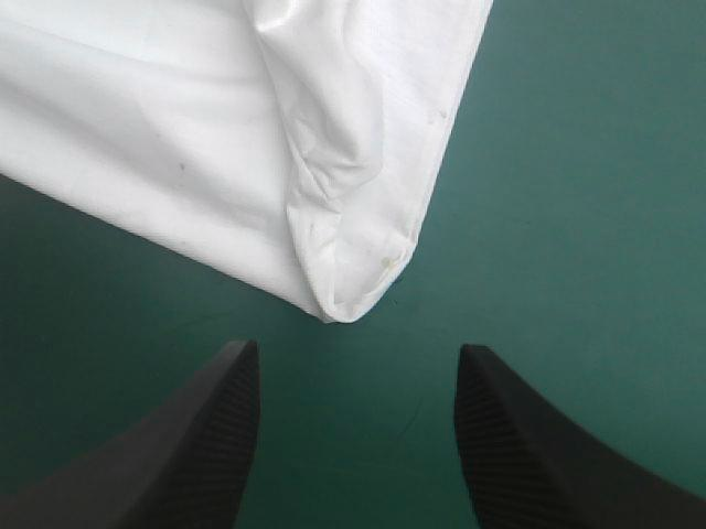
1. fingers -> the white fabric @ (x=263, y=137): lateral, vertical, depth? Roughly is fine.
left by 0.04 meters, up by 0.03 meters, forward by 0.15 meters
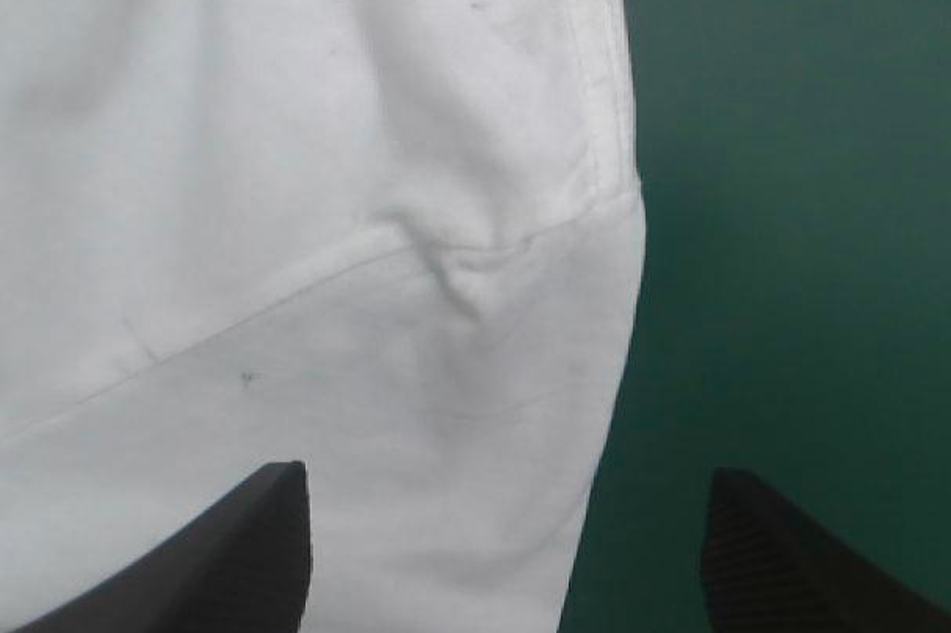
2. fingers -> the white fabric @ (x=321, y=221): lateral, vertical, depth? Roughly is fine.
left by 0.04 meters, up by 0.03 meters, forward by 0.07 meters
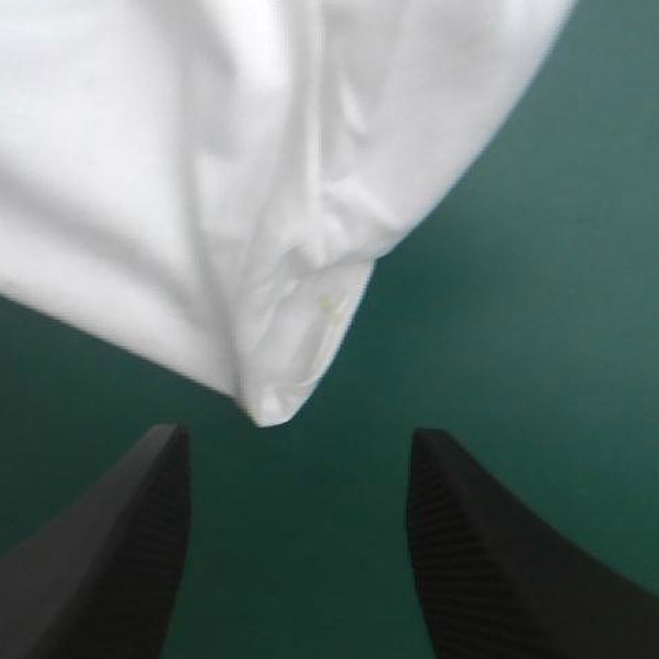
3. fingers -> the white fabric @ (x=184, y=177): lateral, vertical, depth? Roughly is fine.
left by 0.03 meters, up by 0.04 meters, forward by 0.09 meters
